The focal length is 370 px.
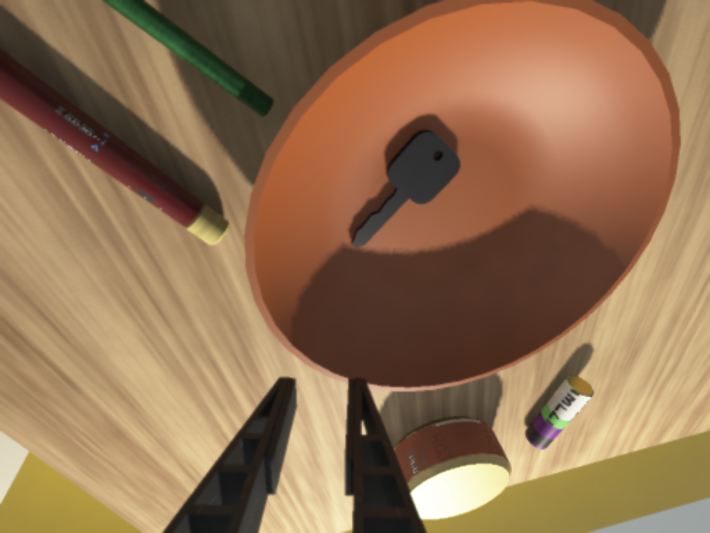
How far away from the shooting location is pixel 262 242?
0.417 ft

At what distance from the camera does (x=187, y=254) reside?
15.8cm

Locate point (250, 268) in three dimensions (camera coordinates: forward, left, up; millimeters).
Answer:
(127, 36, -1)

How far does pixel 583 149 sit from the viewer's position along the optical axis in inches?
5.78

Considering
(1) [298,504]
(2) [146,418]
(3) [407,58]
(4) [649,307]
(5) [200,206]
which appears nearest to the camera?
(3) [407,58]

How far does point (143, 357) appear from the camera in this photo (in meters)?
0.186

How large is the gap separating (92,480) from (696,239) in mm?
391

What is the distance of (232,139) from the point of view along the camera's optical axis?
135 mm

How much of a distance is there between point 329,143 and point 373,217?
1.55 inches

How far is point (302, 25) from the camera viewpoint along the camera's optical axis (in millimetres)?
119

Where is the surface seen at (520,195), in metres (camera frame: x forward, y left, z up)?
(0.166, -0.074, 0.032)

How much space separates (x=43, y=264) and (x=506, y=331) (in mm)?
209

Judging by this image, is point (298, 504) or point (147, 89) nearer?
point (147, 89)

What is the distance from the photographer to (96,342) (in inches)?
6.92

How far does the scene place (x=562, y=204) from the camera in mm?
165

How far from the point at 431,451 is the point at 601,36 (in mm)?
238
